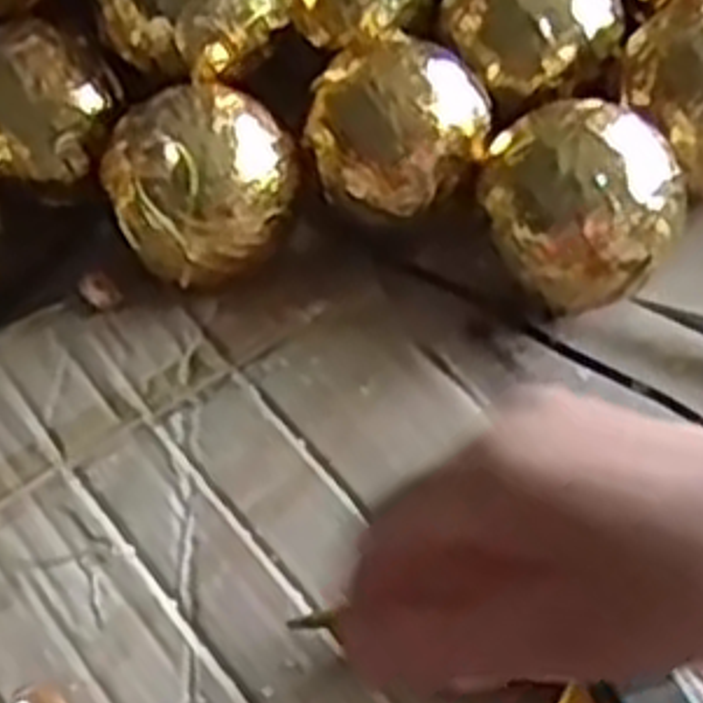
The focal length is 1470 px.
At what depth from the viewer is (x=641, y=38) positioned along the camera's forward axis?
607mm

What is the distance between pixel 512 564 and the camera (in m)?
0.341

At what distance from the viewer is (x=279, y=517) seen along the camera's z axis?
1.695 feet

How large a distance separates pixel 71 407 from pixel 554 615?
0.864 ft

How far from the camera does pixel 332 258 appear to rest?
0.601 meters

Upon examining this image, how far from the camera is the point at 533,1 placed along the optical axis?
0.585 metres

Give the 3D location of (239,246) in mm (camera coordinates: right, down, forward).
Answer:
(-42, -39, 548)

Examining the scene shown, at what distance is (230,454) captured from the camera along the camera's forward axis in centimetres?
53.5

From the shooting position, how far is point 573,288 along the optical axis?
54.0 cm

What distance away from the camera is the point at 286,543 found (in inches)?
20.05

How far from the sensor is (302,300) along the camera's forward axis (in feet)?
1.917

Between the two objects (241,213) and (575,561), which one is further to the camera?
(241,213)

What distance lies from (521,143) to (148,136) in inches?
5.33

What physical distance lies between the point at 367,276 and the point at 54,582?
6.89 inches

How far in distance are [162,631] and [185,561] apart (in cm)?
2.8

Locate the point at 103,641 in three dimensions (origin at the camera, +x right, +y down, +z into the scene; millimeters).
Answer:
(-84, 98, 492)

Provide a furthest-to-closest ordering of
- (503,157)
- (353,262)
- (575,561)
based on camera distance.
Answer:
1. (353,262)
2. (503,157)
3. (575,561)

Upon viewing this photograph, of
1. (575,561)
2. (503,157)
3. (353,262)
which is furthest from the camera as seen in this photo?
(353,262)

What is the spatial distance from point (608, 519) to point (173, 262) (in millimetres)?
259

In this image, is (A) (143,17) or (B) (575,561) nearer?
(B) (575,561)

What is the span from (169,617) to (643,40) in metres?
0.302

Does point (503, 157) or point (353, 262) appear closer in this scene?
point (503, 157)

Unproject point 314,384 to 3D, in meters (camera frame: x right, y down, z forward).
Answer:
(-0.014, 0.013, 0.553)
